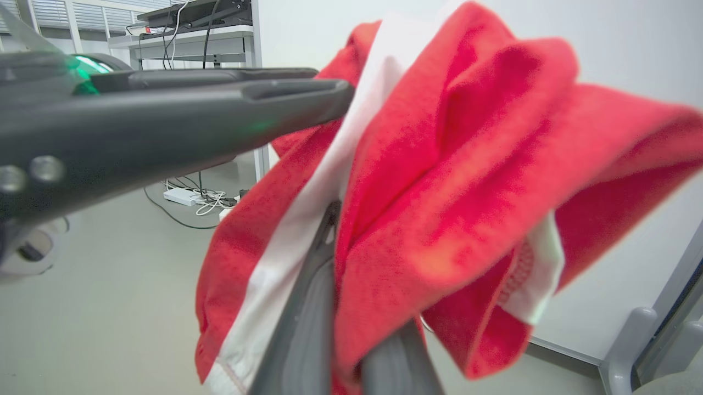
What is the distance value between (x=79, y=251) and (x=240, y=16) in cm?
109.0

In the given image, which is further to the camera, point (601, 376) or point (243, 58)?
point (243, 58)

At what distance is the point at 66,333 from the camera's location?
0.685m

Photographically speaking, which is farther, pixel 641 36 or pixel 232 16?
pixel 232 16

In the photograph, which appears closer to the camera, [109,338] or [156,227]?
[109,338]

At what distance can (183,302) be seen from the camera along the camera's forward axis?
0.800 meters

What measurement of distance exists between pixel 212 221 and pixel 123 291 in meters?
0.461

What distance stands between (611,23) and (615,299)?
0.505 meters

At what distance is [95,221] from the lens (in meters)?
1.247

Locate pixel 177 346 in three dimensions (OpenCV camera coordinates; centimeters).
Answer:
(-42.8, 37.9, 66.2)

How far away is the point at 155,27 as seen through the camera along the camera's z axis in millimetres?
1163

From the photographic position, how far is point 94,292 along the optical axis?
831 millimetres

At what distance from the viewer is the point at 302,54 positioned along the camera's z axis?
2.227 feet

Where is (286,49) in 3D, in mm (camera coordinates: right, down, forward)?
(-160, -383, 696)

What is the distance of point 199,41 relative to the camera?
99.1 cm

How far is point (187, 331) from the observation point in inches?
27.70

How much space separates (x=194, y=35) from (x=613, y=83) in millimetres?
1212
